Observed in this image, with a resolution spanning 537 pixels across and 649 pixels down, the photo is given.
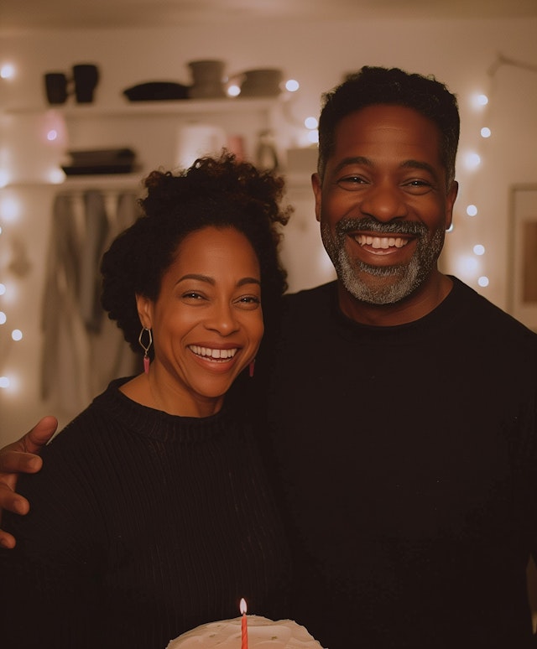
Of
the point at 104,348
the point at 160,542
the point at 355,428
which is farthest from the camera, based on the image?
the point at 104,348

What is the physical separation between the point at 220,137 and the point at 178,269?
2.28 m

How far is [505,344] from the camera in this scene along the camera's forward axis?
5.14 feet

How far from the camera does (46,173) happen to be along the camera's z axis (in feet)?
13.2

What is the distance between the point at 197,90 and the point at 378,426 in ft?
8.93

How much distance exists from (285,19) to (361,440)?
308cm

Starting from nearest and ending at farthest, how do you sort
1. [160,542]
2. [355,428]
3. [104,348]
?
1. [160,542]
2. [355,428]
3. [104,348]

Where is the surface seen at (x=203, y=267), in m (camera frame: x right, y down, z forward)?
(-0.15, -0.13, 1.42)

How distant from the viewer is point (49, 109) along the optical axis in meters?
3.68

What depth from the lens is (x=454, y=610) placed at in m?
1.49

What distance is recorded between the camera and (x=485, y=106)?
3.75m

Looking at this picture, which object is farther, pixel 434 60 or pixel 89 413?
pixel 434 60

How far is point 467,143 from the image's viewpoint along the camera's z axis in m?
3.78

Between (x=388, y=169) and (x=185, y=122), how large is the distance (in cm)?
258

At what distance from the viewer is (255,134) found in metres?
3.78

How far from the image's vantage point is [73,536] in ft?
4.09

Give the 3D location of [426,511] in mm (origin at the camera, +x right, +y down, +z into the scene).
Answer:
(379, 449, 1494)

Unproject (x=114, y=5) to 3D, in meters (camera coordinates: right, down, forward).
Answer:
(-0.86, -1.78, 3.48)

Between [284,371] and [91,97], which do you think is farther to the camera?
[91,97]

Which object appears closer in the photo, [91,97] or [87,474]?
[87,474]

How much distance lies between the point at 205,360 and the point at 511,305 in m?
2.85

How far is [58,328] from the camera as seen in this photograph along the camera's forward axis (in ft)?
12.1

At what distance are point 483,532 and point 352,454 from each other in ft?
1.21
